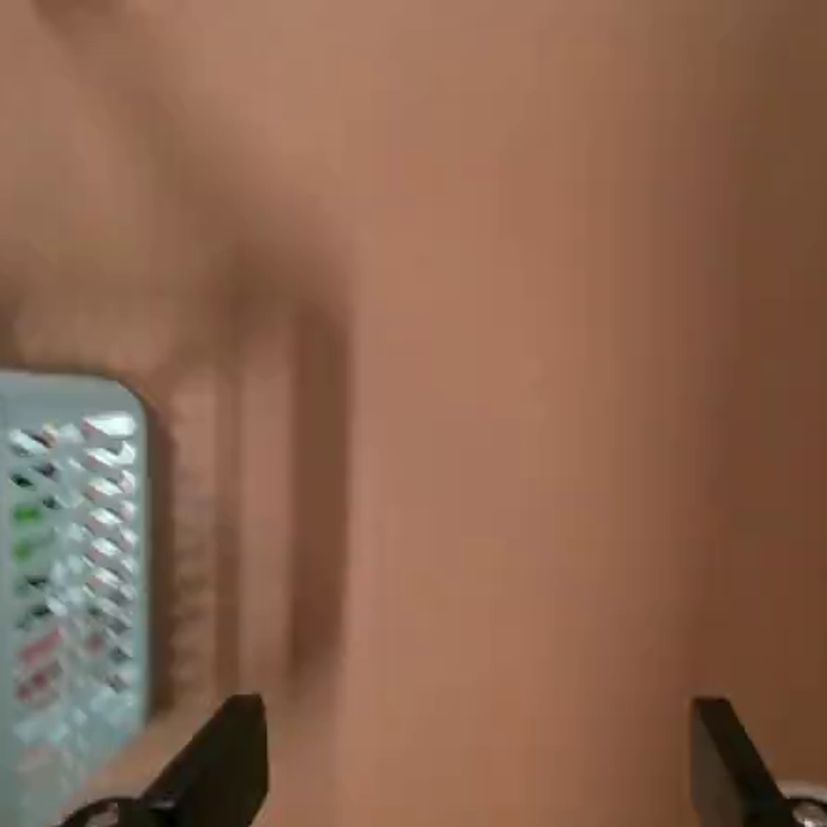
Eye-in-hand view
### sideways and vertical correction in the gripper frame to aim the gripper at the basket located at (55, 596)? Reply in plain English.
The sideways and vertical offset from the gripper's axis to the basket located at (55, 596) is 223 mm left and 40 mm down.

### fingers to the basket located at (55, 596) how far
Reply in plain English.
The basket located at (55, 596) is located 297 mm from the end effector's fingertips.

